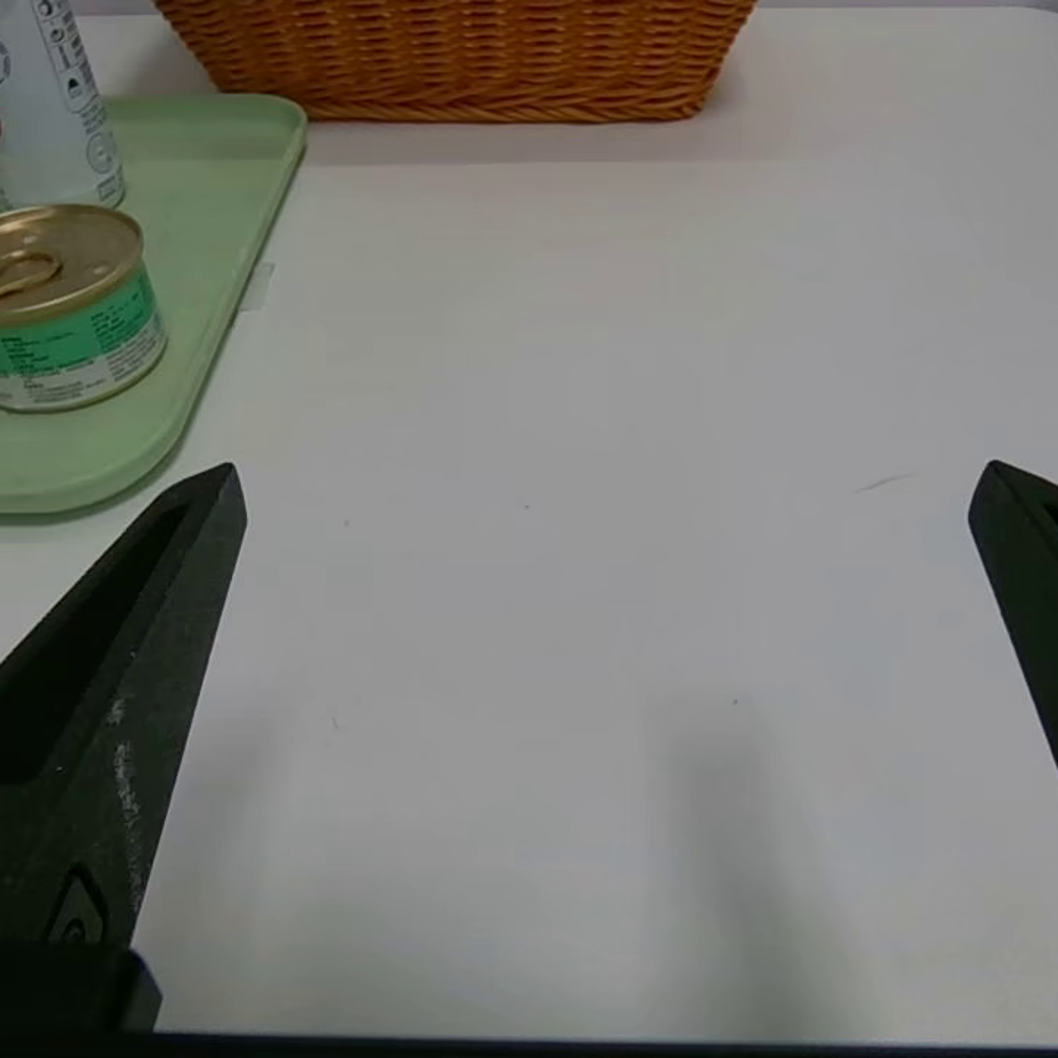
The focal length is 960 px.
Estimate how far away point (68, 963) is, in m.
0.06
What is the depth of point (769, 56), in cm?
50.4
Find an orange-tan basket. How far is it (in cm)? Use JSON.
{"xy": [373, 60], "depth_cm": 41.6}
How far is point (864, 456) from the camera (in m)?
0.27
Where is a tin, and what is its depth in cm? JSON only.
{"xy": [34, 291], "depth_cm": 26.8}
